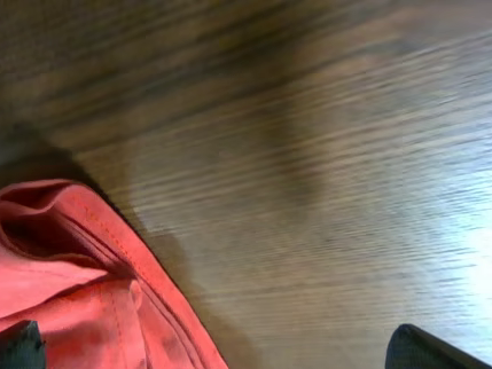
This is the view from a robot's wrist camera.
my fingertips and the red cloth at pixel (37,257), less than 3 centimetres apart?
Answer:
No
